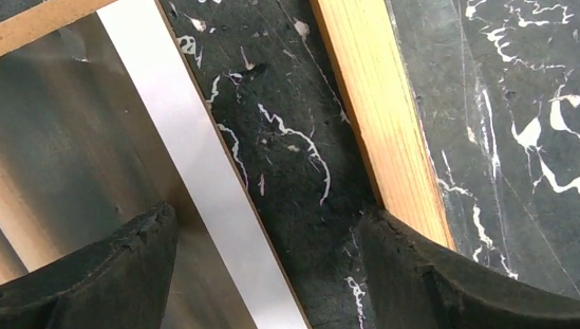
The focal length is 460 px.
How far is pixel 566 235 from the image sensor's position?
0.164 meters

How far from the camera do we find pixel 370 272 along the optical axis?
137 millimetres

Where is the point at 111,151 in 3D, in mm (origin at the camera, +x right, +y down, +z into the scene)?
(-57, -4, 143)

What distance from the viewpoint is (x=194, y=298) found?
161 millimetres

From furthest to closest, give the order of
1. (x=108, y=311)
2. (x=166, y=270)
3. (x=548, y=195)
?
(x=548, y=195) → (x=166, y=270) → (x=108, y=311)

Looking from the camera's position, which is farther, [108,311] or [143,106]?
[143,106]

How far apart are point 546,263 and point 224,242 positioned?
11.6 cm

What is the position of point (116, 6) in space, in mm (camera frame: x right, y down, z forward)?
(-51, -46, 130)

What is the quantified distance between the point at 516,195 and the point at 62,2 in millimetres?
158

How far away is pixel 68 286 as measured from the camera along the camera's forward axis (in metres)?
0.079

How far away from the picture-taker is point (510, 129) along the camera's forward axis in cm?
15.1

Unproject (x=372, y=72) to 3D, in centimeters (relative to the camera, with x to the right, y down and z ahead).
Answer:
(2.4, -2.7, 13.5)

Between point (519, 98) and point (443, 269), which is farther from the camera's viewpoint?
point (519, 98)

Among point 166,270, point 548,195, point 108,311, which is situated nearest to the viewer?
point 108,311

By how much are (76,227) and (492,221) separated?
0.142 m

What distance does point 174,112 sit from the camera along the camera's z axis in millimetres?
141

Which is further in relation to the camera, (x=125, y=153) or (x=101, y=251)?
(x=125, y=153)

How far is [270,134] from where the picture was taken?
0.485 feet

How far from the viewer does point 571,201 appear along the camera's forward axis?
0.160 metres

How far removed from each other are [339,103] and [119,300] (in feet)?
0.285

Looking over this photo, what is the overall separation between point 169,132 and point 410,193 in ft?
0.258

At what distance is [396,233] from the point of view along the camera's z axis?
11.5cm

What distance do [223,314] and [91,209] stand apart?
59mm
